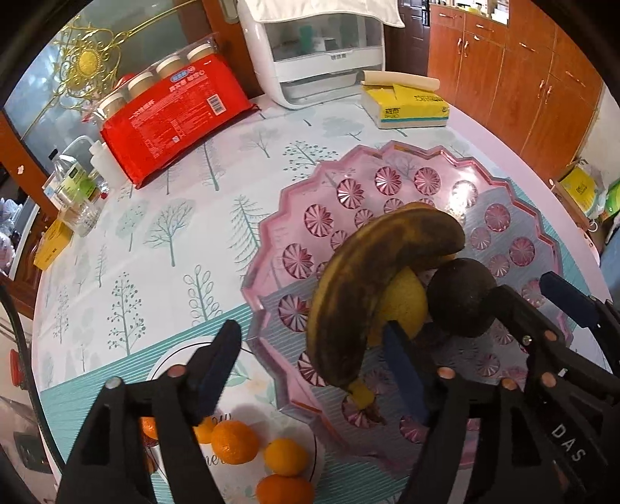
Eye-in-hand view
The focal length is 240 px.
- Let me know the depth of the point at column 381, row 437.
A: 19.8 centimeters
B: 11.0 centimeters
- B
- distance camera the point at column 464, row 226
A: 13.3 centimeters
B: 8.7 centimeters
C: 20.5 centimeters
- C
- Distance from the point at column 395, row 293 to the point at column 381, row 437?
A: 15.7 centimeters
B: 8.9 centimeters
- B
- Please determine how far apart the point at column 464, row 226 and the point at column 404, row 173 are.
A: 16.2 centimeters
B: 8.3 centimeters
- B
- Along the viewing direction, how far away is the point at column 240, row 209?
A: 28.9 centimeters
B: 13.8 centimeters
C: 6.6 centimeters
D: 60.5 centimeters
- A
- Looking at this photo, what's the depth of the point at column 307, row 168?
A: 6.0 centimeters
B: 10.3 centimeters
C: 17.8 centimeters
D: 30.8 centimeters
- D
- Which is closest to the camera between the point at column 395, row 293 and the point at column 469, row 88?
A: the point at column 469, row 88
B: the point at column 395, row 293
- B
